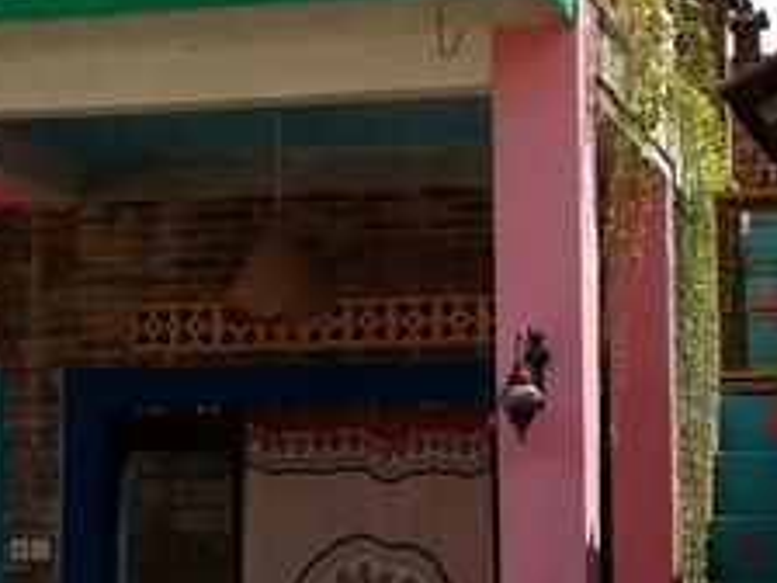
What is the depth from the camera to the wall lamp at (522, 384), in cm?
783.2
